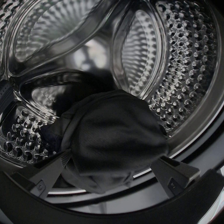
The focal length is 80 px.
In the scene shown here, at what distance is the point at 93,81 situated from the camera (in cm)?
17.8

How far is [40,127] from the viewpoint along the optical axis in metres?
0.179

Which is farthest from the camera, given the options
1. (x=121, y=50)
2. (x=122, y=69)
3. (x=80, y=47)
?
(x=122, y=69)

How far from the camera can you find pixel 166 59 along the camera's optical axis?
0.198m

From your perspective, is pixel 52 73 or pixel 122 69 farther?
pixel 122 69

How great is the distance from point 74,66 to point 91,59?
0.042m

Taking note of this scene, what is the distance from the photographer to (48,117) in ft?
0.696

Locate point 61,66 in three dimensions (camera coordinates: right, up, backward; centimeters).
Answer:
(-11.1, 10.4, -13.1)

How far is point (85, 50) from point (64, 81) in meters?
0.090

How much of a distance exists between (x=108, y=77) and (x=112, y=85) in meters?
0.025

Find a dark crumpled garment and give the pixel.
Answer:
(110,128)

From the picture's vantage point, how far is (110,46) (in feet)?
0.436

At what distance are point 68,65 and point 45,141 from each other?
0.220 metres

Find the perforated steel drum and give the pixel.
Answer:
(189, 73)

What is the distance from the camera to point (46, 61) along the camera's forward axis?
0.358 feet

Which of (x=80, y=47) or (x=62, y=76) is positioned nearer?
(x=80, y=47)

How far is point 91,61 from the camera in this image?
146mm

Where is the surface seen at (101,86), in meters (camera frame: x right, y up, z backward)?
(-0.027, 0.066, -0.189)

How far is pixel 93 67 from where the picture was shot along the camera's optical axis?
157mm
